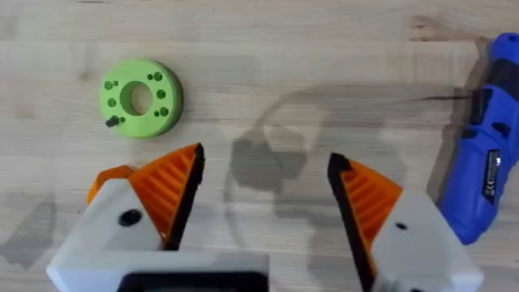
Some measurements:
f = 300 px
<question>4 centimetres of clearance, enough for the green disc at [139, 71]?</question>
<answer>No.</answer>
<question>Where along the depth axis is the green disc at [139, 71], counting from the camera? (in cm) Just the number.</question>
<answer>31.9</answer>
